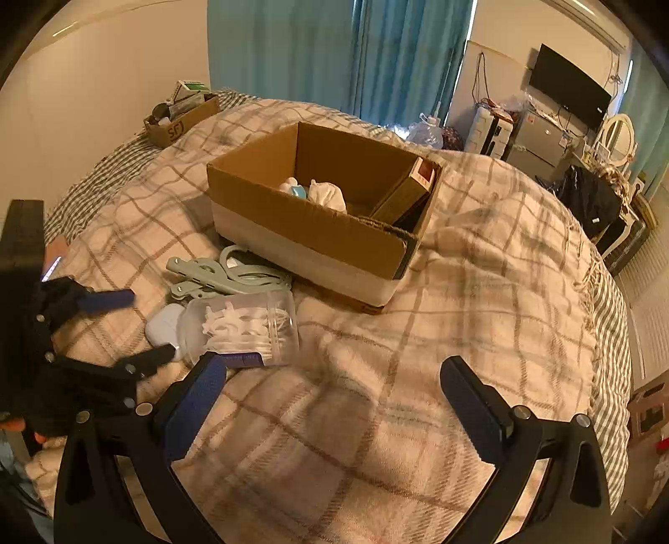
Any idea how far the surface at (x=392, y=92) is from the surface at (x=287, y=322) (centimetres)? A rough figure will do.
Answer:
Approximately 240 centimetres.
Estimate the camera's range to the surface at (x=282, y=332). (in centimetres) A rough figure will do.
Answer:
The camera is 20 centimetres from the surface at (x=282, y=332).
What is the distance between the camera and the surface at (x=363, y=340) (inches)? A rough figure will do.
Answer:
Roughly 7 inches.
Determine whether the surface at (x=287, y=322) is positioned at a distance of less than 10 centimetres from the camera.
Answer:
Nope.
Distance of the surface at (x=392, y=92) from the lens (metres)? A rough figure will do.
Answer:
I'd estimate 1.81 metres.
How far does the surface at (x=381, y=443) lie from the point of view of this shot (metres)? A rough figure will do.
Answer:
It's about 0.12 metres away.
